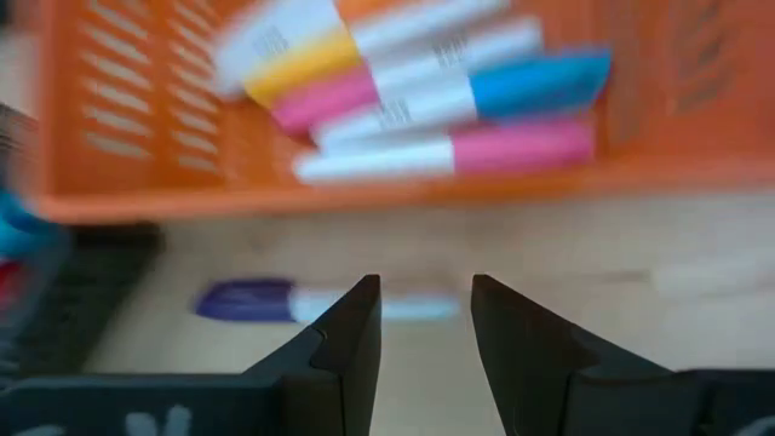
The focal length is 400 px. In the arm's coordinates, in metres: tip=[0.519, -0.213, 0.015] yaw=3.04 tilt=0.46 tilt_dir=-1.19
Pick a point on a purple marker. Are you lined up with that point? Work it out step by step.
Purple marker: pixel (248, 300)
Going straight down, the gripper lands at: (434, 280)
Gap right in the image ≈ -0.059 m
Gap up in the image ≈ -0.008 m
Image right, in the arm's axes = (cos(yaw), sin(yaw)) = (cos(3.04), sin(3.04)) = (-0.995, 0.101)
Image up, in the arm's axes = (-sin(yaw), cos(yaw)) = (-0.101, -0.995)
Move = gap right × image right + gap up × image up = -0.059 × (-0.995, 0.101) + (-0.008) × (-0.101, -0.995) = (0.060, 0.002) m
Goal = tip + move = (0.519, -0.213) + (0.060, 0.002) = (0.579, -0.211) m
Distance to move = √(0.060² + 0.002²) = 0.060 m
Lined up (within 0.02 m)? 0.060 ≥ 0.02, so no
